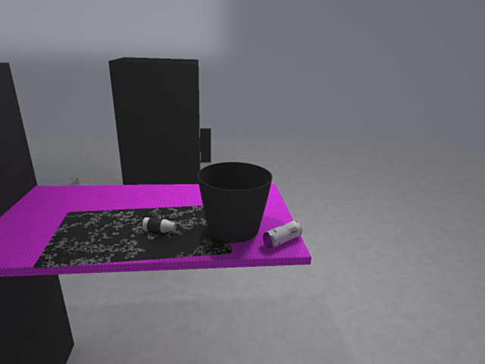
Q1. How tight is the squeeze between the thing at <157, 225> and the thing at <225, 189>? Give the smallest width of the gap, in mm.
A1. 100

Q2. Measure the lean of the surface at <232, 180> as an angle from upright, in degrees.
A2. 9

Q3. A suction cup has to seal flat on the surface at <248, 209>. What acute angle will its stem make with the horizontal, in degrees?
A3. 9

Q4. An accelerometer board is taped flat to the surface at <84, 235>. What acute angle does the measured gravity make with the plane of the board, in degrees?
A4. 90

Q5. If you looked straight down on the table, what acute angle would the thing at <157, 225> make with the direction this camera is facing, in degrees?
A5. 83

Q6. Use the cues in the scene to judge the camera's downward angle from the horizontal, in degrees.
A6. 23

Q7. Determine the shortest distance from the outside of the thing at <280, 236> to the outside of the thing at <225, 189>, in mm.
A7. 34

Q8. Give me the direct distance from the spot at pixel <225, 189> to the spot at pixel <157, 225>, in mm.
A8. 288

